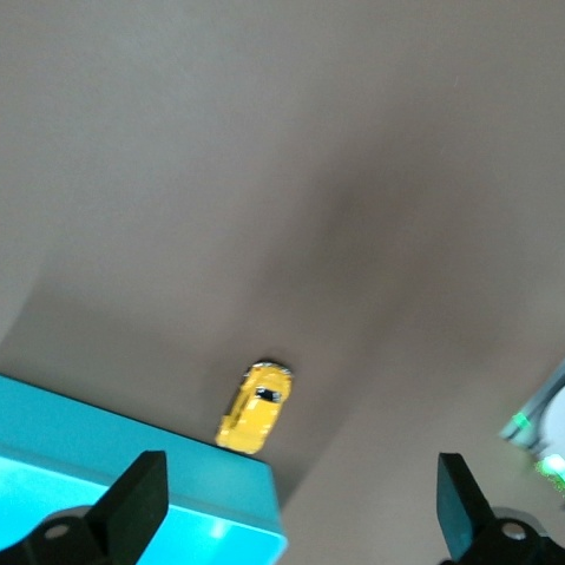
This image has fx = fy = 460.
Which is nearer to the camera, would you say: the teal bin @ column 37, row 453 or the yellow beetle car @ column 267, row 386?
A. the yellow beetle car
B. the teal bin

B. the teal bin

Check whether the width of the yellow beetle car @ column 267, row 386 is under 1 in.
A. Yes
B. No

B. No

